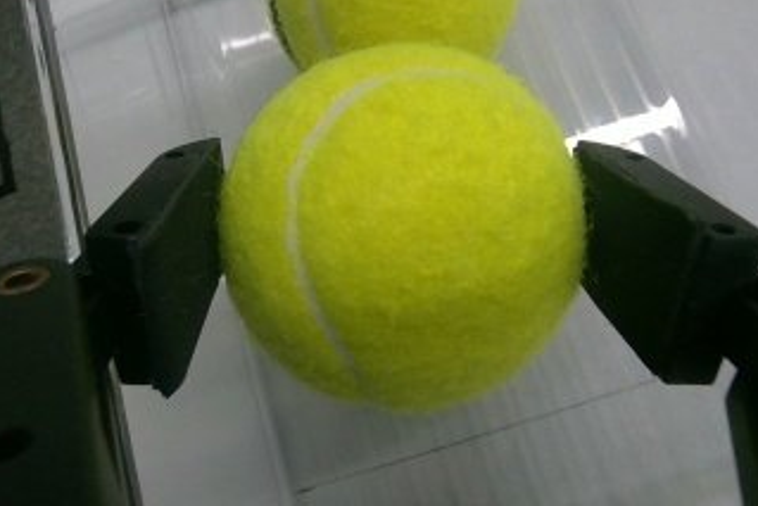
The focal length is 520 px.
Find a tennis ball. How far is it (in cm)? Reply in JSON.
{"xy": [402, 207], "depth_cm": 8.0}
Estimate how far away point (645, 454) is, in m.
0.139
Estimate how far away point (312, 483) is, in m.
0.140
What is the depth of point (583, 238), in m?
0.095
